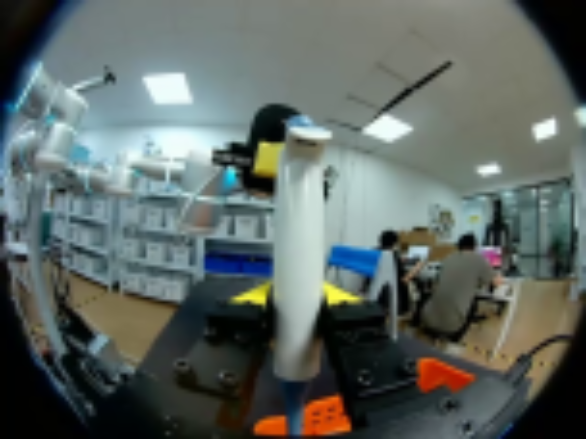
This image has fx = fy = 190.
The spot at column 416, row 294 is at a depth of two hundred sixty centimetres.
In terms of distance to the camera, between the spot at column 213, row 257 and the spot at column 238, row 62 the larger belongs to the spot at column 213, row 257.
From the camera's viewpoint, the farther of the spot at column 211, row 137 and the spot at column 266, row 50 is the spot at column 211, row 137.
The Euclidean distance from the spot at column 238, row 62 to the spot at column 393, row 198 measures three hundred forty-one centimetres.
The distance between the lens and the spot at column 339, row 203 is three hundred nine centimetres.
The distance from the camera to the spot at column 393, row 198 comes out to three hundred forty-five centimetres.
